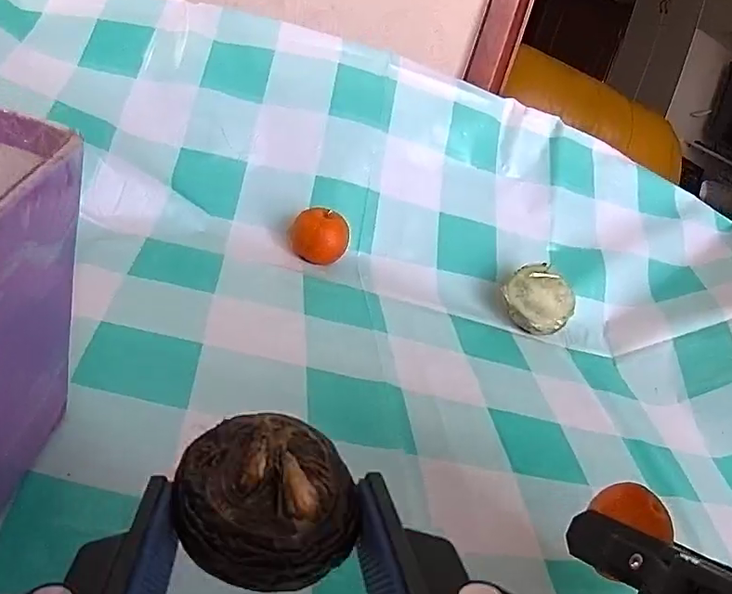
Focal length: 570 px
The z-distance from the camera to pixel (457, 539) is 234mm.
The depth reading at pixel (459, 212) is 509mm.
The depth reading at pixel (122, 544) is 81mm.
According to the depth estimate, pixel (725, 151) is 2611mm from the camera.
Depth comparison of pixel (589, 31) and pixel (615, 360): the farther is pixel (589, 31).
